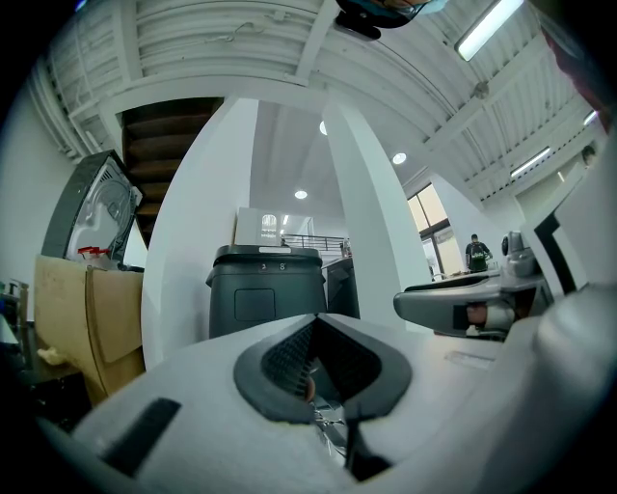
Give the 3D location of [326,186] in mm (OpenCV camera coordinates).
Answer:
(591, -2444, 5884)

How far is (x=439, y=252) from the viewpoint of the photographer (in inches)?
183.34

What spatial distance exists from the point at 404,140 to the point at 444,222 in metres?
4.74

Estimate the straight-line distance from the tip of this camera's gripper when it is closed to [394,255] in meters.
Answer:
0.43

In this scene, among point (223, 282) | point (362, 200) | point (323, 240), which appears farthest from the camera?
point (323, 240)

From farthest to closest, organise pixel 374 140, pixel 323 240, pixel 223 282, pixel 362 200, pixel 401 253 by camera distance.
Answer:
pixel 323 240
pixel 374 140
pixel 362 200
pixel 223 282
pixel 401 253

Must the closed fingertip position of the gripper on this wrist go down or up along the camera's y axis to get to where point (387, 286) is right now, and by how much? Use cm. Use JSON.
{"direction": "down", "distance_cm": 9.0}

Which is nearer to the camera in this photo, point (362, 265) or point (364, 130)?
point (362, 265)

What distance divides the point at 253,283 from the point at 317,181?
5.78 meters

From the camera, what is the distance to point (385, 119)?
1247 mm

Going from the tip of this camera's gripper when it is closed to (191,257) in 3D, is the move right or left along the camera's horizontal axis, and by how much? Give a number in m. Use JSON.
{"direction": "left", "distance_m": 0.599}

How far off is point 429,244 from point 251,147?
669.4 cm

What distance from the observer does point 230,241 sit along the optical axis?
147.9 centimetres

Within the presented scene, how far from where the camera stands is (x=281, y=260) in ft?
2.09

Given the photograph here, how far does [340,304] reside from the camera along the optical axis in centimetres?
90.8

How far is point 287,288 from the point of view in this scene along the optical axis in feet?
1.98

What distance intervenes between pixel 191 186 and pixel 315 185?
573.2 centimetres

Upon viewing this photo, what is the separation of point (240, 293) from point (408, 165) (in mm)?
6306

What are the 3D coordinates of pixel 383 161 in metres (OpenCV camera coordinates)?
(0.365, -0.428, 0.649)

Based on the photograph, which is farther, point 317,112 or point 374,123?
point 374,123

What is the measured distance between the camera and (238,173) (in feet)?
5.07

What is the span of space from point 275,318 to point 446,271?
647.9 cm

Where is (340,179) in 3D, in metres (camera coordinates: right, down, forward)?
(0.165, -0.376, 0.796)

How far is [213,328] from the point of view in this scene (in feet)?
1.54

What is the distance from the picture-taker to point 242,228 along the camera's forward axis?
5.348 feet

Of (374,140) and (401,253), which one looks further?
(374,140)

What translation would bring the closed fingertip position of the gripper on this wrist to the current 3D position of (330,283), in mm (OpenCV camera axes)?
(122, 228, 924)
